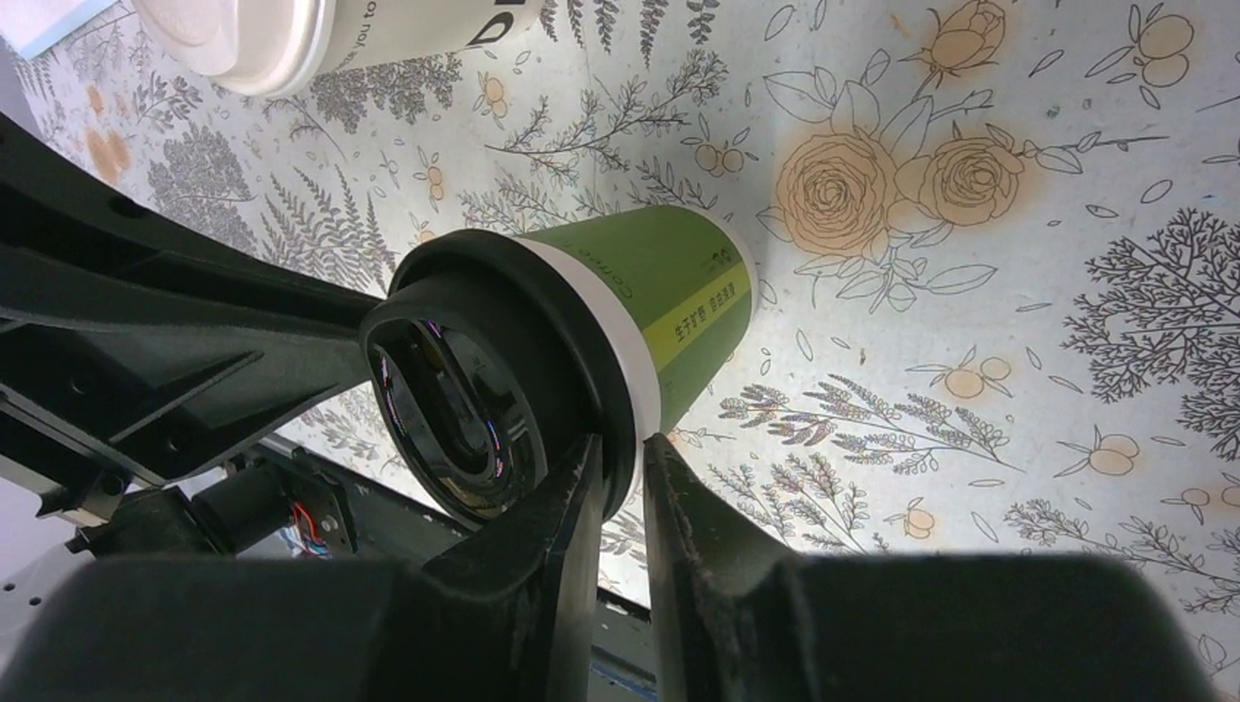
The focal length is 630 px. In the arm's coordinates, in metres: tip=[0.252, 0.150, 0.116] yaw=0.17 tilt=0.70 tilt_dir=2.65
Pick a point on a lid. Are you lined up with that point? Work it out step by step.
Lid: pixel (247, 43)
Spot straight below the gripper: (660, 404)
Offset right in the image ≈ -0.112 m
Offset up in the image ≈ 0.085 m
Image right, in the arm's axes = (cos(yaw), sin(yaw)) = (cos(0.17), sin(0.17)) = (0.986, 0.169)
Image up, in the arm's axes = (-sin(yaw), cos(yaw)) = (-0.169, 0.986)
Move = offset right × image right + offset up × image up = -0.112 × (0.986, 0.169) + 0.085 × (-0.169, 0.986) = (-0.125, 0.065) m
New position = tip + move = (0.252, 0.150) + (-0.125, 0.065) = (0.127, 0.215) m
Distance to move = √((-0.125)² + 0.065²) = 0.141 m
Lined up (within 0.02 m)? 0.141 ≥ 0.02, so no
